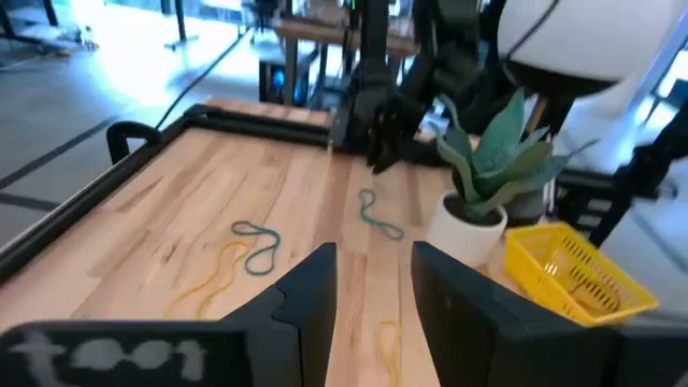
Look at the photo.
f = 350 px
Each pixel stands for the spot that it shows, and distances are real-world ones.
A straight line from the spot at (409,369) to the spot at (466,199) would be 23 cm long.
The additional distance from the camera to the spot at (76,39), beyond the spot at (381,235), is 303 cm.
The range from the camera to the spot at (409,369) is 36 cm.
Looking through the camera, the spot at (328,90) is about 295 cm away.
